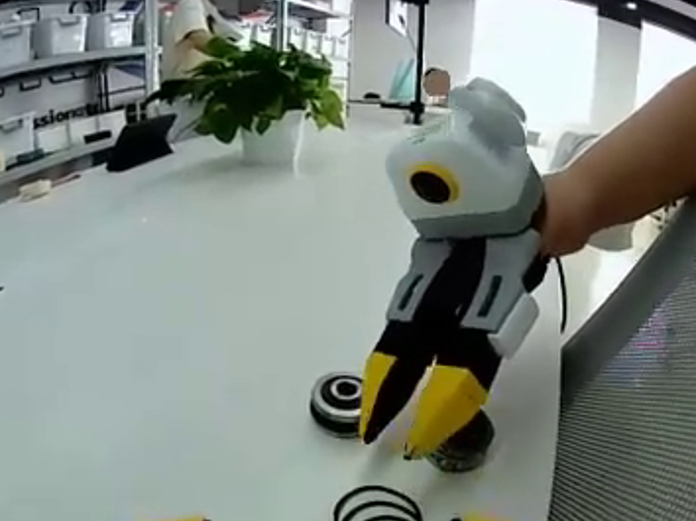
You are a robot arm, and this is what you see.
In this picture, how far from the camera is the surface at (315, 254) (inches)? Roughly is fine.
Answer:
19
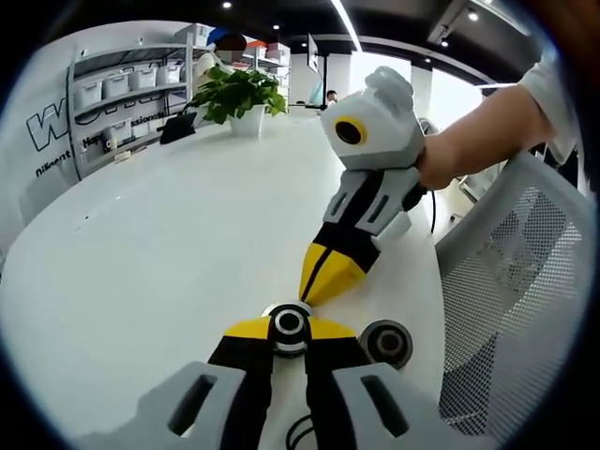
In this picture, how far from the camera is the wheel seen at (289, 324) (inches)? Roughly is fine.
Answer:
5
